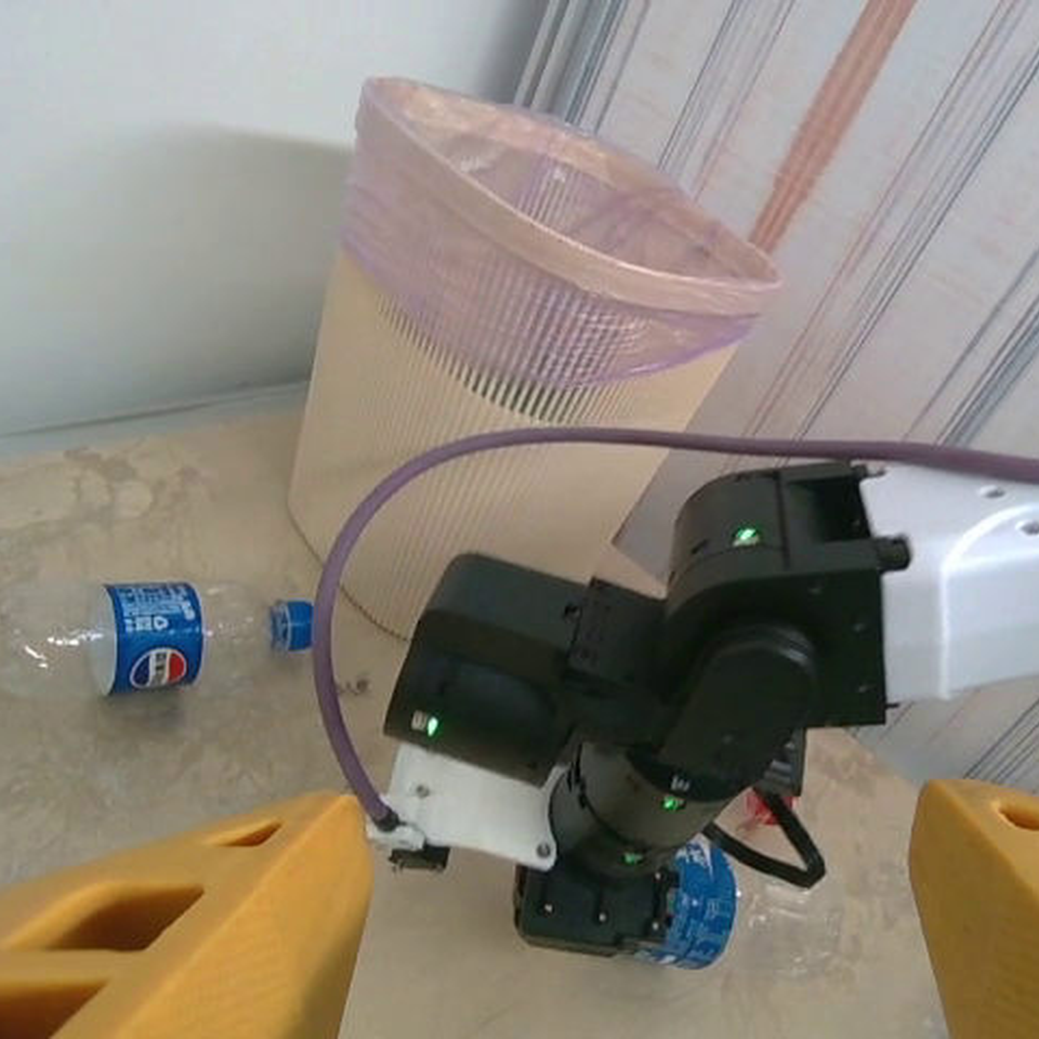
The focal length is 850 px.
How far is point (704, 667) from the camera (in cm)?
23.6
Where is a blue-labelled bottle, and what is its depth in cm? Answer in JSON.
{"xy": [74, 637], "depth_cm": 40.9}
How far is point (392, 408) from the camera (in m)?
0.499
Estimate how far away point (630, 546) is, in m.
0.862
